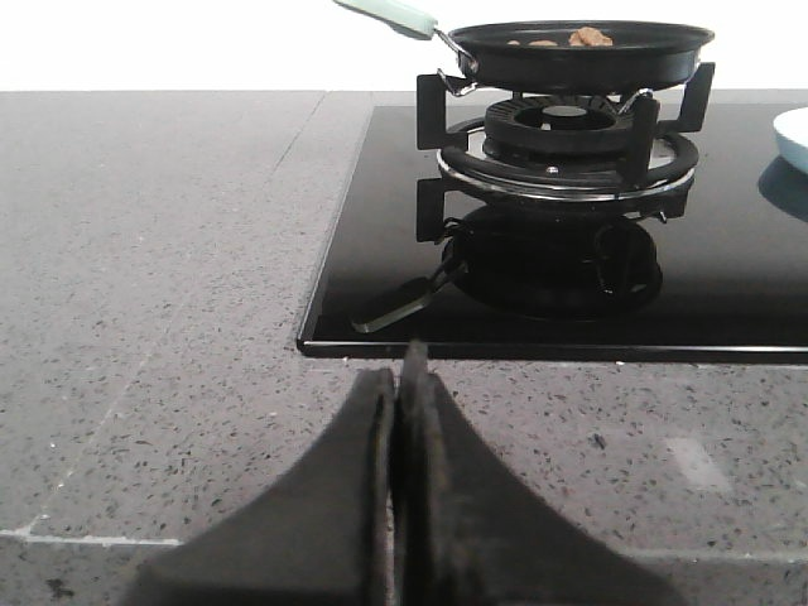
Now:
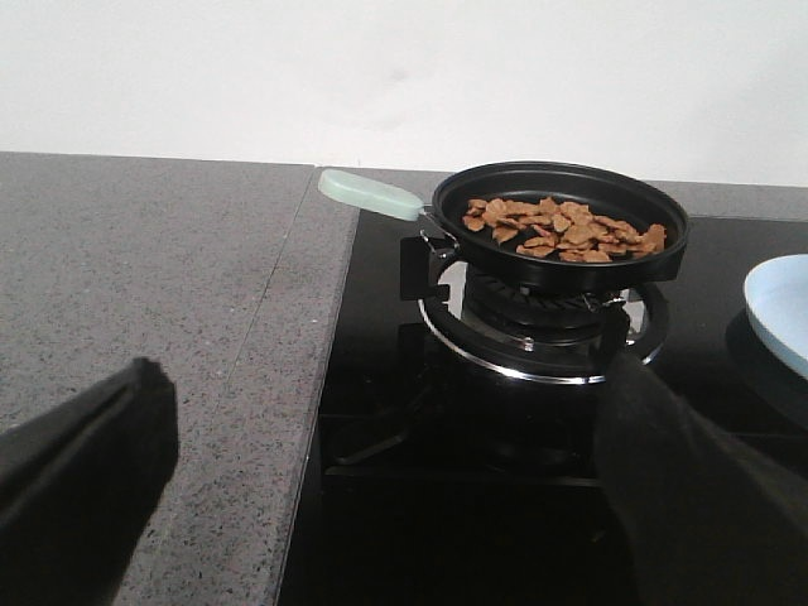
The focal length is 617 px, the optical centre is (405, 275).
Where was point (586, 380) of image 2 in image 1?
[615, 197]
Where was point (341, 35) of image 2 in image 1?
out of view
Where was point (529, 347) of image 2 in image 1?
[553, 171]
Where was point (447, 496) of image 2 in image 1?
[475, 274]
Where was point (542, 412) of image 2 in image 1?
[571, 220]
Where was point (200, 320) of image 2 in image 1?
[214, 179]
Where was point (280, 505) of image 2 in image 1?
[301, 286]
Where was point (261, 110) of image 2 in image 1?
[271, 33]
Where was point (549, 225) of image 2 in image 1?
hidden
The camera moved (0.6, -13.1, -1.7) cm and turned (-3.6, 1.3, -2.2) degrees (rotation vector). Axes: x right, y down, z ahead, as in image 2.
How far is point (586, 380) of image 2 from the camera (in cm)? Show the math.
Match in image 1: (615, 197)
Lens distortion: small
Without the rotation = (615, 197) rotated by (3.6, -1.3, 2.2) degrees = (605, 166)
Disparity in y = 166 − 380 = -214 px
Pixels from centre = 166 − 275 = -109 px
Depth = (focal length × move down − pixels from centre × move ahead) ÷ disparity = (617 × (-13.1) − (-109) × (-1.7)) ÷ (-214) = (-8082.7 − 185.3) ÷ (-214) = -8268 ÷ (-214) = 38.6 cm
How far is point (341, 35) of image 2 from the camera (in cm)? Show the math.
Match in image 1: out of view, so can't triangulate
Depth by eye ≈ 62.2 cm
